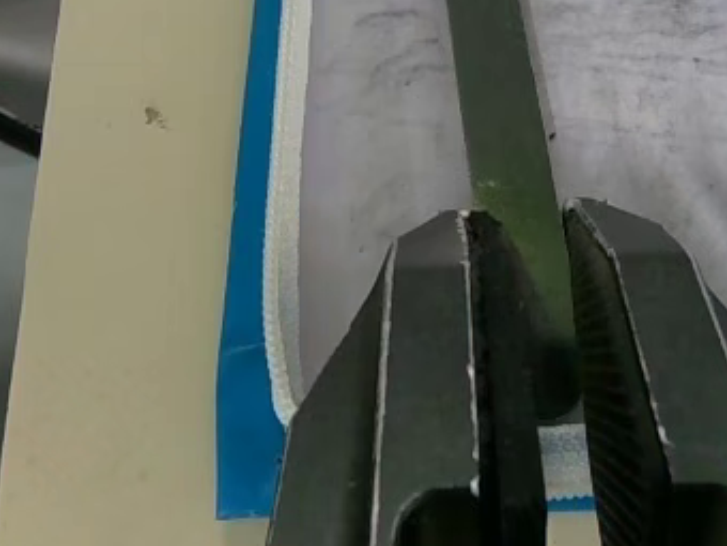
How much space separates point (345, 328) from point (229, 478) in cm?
2.3

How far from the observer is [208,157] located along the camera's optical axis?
123 millimetres

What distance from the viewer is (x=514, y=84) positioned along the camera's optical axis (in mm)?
112

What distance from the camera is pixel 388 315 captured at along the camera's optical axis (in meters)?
0.073

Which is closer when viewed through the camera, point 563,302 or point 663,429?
point 663,429

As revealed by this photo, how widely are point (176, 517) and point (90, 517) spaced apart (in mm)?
11

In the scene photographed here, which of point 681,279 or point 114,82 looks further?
point 114,82

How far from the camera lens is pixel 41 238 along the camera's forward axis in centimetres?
12.4

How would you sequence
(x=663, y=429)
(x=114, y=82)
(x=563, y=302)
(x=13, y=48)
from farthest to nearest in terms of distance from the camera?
(x=13, y=48), (x=114, y=82), (x=563, y=302), (x=663, y=429)

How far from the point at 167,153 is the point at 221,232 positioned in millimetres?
15

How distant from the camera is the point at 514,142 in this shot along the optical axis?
110 millimetres

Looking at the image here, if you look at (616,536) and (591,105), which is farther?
(591,105)

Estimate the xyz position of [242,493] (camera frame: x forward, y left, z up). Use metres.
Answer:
(0.108, 0.015, -0.027)

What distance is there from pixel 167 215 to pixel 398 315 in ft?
0.194

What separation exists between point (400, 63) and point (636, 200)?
38mm

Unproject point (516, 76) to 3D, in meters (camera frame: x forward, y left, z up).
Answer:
(0.112, -0.021, 0.027)

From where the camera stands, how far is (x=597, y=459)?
7.7 cm

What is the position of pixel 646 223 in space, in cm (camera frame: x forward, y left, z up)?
(9.5, -3.3, 0.6)

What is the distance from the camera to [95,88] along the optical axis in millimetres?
128

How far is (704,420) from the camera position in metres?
0.062

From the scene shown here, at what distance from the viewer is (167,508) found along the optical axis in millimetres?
113

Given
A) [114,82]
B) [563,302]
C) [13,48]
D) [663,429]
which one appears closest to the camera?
[663,429]

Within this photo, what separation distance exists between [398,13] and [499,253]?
0.043 metres
